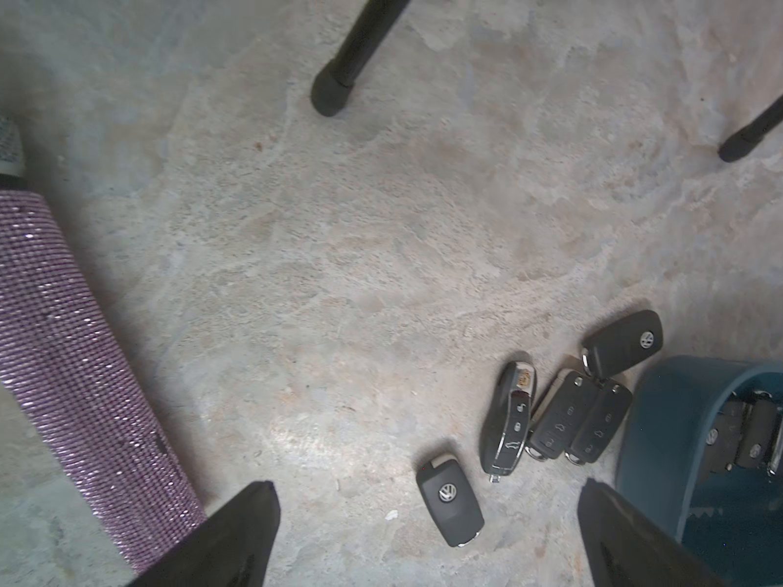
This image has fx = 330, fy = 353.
Question: Which of the lone VW key at (450, 500) or the purple glittery microphone at (64, 355) would come nearer the other if slid rightward in the camera's view?
Answer: The purple glittery microphone.

Question: Suppose the lone VW key at (450, 500) is dragged straight away from the purple glittery microphone at (64, 355). Which way does it move in the camera's view, left or right?
Answer: Right.

Question: Which of the gripper's sides, right or left, faces away from the chrome-trimmed key at (509, 421) from the wrist camera's view?
Answer: Left.

Question: Turn this photo upside down. Is the chrome-trimmed key at (509, 421) then to the right or left of the gripper?
Answer: Left.

